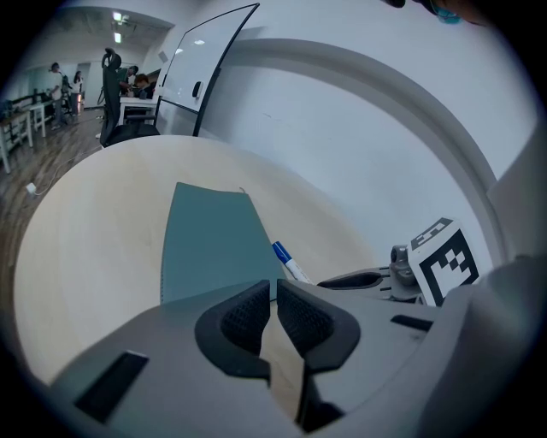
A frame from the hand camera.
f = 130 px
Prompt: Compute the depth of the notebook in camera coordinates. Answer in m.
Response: 0.170 m

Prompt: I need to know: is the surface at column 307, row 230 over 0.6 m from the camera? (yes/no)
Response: No

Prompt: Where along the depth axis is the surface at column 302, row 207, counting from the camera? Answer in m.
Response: 0.421 m

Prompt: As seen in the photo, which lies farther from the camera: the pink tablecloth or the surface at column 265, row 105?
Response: I don't see a pink tablecloth.

